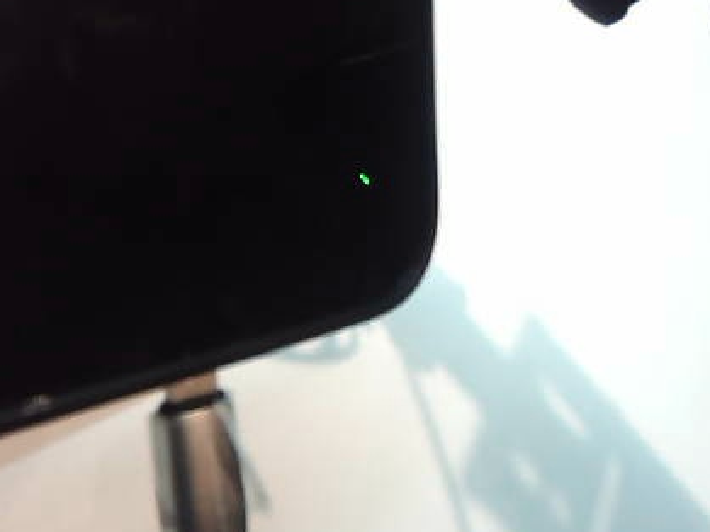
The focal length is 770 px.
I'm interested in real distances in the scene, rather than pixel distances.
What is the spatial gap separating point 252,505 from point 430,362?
0.10 metres

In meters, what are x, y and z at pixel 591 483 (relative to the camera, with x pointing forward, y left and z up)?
(0.333, -0.100, -0.092)

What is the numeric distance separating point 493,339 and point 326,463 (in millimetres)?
115

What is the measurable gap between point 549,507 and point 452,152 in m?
0.17

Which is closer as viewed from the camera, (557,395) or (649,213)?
(557,395)

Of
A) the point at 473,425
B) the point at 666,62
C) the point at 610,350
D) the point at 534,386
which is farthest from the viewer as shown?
the point at 666,62

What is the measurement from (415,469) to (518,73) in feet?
0.89

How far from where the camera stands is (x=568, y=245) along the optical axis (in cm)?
40.9

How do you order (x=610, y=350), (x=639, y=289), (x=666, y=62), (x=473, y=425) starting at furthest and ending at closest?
(x=666, y=62) > (x=639, y=289) > (x=610, y=350) > (x=473, y=425)

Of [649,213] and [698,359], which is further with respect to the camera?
[649,213]

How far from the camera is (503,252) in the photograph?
1.203 feet

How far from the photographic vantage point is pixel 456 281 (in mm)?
332

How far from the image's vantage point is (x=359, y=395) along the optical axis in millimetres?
266

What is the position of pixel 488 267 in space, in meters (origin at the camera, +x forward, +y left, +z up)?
(0.353, -0.060, -0.001)

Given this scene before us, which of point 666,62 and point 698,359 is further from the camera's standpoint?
point 666,62

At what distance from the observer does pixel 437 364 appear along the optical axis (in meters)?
0.30

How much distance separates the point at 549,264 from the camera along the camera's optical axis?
0.39 m

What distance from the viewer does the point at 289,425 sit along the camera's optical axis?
24.1 cm

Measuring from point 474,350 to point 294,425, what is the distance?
105 mm

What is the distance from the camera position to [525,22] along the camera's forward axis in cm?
49.5

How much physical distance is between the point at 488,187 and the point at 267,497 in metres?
0.21

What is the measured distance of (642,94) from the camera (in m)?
0.57

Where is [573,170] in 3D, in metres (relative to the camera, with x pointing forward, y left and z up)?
(0.450, -0.123, 0.054)
